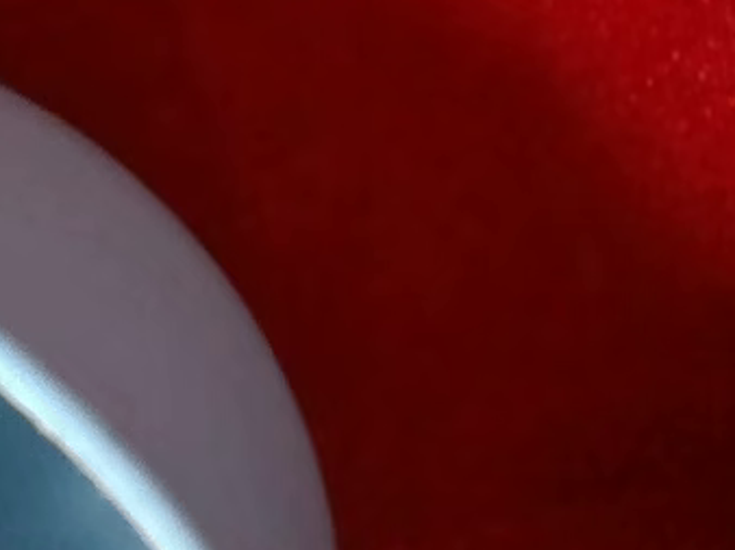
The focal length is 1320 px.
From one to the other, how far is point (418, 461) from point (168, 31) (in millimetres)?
51

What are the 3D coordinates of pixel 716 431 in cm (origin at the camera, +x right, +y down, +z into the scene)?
(3.5, 1.6, 13.7)

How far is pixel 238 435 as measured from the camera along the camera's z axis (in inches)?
3.59

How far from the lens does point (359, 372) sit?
135mm

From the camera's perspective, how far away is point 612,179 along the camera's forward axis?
0.13 m

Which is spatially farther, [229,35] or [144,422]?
[229,35]

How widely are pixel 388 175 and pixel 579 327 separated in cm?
2.5

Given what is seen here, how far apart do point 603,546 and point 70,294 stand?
0.08 m

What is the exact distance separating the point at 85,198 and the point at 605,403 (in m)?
0.06

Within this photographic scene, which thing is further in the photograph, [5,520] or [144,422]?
[5,520]

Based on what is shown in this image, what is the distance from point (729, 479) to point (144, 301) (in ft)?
0.24

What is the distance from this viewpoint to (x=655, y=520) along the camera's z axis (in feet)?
0.46

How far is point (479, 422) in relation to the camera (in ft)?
0.45

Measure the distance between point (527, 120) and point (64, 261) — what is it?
2.21 inches

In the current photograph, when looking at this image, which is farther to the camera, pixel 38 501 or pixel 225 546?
pixel 38 501

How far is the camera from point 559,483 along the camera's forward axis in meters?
0.14

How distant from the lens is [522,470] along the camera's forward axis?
0.455 feet

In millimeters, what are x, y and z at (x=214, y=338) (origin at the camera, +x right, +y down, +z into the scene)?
(-11, 5, 97)

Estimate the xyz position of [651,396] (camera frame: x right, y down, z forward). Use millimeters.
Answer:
(28, 12, 136)

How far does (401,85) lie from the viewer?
0.12m

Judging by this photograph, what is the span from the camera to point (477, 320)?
13.3 cm
